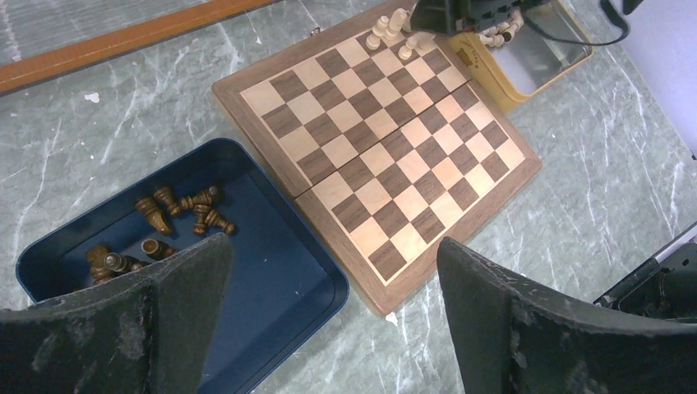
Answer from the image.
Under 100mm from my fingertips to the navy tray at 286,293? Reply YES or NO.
NO
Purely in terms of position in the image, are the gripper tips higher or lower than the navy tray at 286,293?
higher
